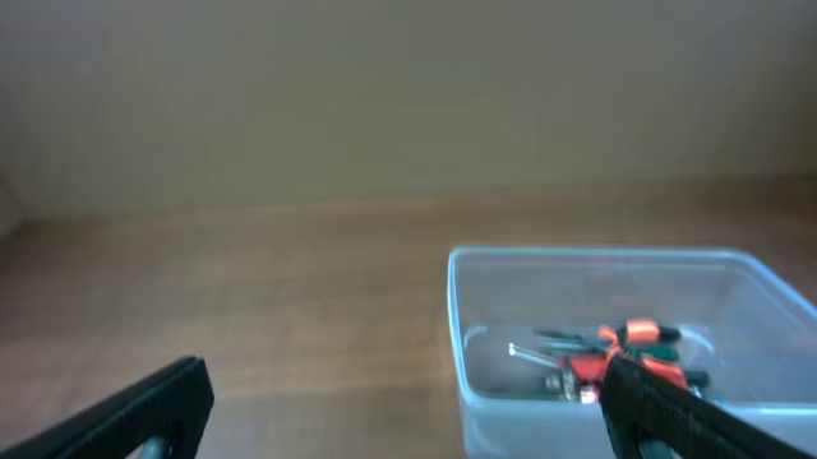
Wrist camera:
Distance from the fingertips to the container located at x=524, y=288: 38.7cm.
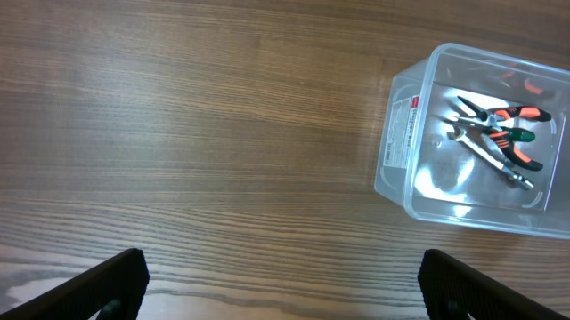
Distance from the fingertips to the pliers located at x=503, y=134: 44.1cm.
